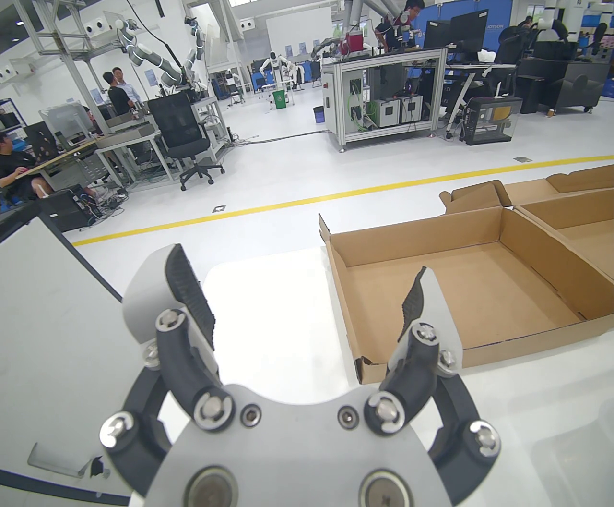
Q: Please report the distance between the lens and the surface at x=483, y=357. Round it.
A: 24 centimetres.
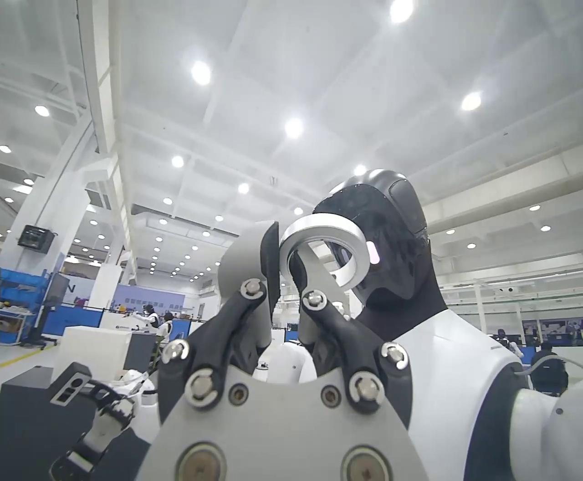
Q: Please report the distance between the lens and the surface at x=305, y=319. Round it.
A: 9 centimetres.
